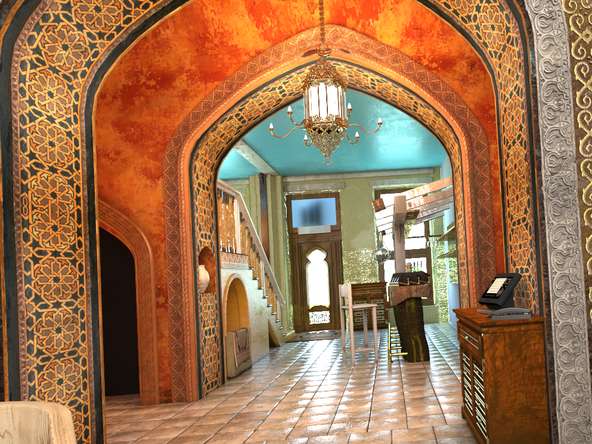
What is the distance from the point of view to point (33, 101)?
14.2ft

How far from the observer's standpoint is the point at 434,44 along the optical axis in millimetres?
6699

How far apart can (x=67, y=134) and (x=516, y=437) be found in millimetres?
4231

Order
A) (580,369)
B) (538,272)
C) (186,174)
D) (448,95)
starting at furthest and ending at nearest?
1. (186,174)
2. (448,95)
3. (538,272)
4. (580,369)

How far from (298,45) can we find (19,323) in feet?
15.0

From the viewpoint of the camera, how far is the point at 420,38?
6.71 m

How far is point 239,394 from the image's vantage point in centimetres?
687

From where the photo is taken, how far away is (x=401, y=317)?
791cm

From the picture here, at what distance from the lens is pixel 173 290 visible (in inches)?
274

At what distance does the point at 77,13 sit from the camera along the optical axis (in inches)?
175

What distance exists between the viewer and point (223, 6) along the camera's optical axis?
692cm

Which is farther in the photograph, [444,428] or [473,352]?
[444,428]

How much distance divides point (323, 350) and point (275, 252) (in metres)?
4.62

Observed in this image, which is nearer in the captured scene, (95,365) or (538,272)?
(538,272)

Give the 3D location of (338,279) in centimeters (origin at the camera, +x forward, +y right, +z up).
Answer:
(1451, 121, -164)

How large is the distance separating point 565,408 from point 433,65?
4998mm

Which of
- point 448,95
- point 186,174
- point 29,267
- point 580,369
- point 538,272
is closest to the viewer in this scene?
point 580,369

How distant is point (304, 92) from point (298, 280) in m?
9.27

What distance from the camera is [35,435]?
1.23 metres

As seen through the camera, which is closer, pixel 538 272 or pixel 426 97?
pixel 538 272

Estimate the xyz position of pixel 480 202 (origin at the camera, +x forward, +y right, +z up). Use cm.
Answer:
(638, 238, 28)

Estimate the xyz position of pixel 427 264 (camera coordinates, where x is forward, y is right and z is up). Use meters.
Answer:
(14.03, 3.71, -1.20)

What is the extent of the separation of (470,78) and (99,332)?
5.16 meters
